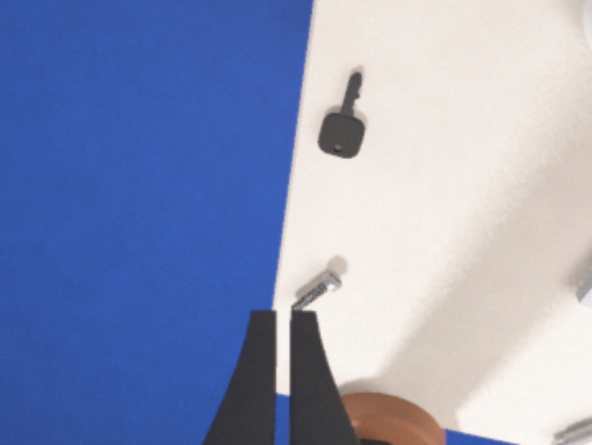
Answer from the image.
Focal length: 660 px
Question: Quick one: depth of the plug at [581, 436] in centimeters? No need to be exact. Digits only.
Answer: 39

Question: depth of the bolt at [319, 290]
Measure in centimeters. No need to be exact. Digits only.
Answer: 37

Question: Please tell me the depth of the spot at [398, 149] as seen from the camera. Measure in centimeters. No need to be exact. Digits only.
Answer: 32

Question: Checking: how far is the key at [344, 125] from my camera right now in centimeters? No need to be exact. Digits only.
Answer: 32

